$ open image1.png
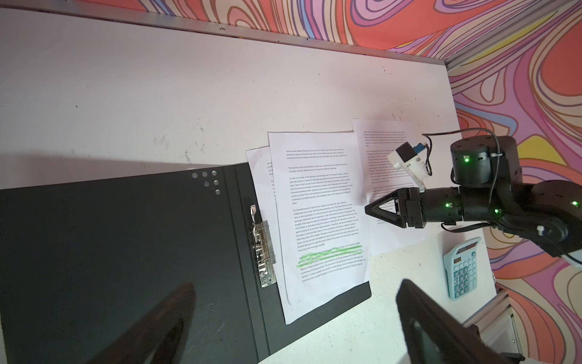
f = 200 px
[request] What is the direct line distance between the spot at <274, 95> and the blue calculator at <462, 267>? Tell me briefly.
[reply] 63.0 cm or so.
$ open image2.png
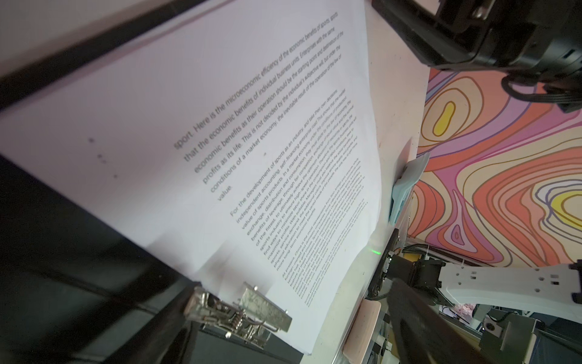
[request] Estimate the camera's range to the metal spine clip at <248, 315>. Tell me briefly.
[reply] It's 13.7 cm away.
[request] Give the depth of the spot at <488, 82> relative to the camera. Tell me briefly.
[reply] 47.2 cm or so.
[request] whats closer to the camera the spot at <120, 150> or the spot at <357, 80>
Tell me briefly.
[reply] Pretty sure it's the spot at <120, 150>.
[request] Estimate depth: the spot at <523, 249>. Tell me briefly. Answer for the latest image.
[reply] 60.8 cm or so.
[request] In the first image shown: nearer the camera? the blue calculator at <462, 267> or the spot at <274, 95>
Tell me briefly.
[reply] That would be the spot at <274, 95>.
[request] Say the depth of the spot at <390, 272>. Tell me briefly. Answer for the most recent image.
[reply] Maybe 51.6 cm.
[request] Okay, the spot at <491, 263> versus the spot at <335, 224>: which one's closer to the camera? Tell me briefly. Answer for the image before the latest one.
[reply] The spot at <335, 224> is nearer.
